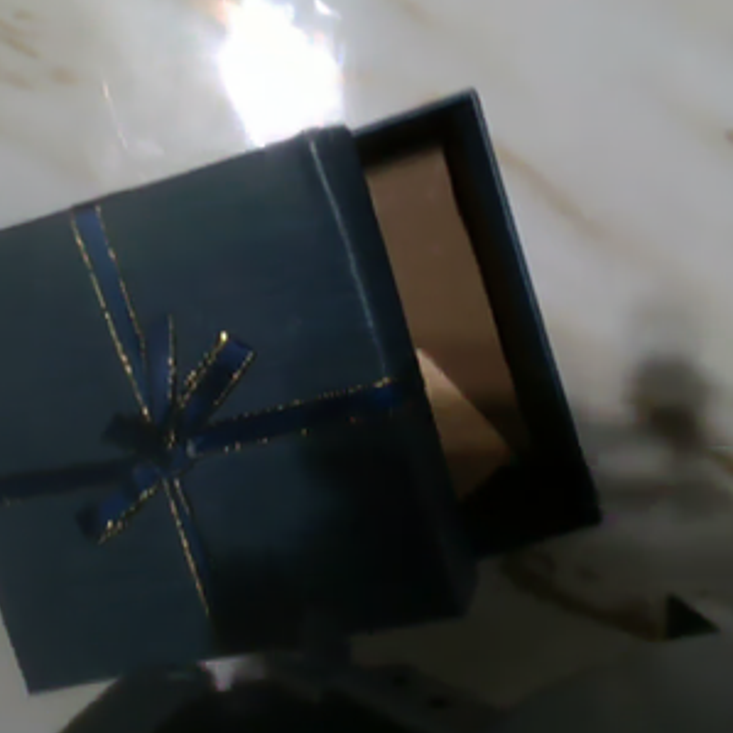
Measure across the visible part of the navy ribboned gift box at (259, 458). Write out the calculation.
Physical span ~ 14.6 cm
Edge pixels: (176, 176), (314, 641)
Span in the image = sqrt((314 - 176)**2 + (641 - 176)**2) = 485 px
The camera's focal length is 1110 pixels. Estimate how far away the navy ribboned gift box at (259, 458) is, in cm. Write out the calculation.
Distance from the camera = focal length * physical span / span in the image = 1110 * 14.6 / 485 = 33.4 cm
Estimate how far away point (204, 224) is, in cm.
32.0
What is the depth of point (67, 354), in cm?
33.7
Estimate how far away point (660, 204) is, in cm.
41.5
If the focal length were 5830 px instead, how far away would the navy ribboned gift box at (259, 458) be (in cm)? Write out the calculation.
Distance from the camera = focal length * physical span / span in the image = 5830 * 14.6 / 485 = 175.5 cm
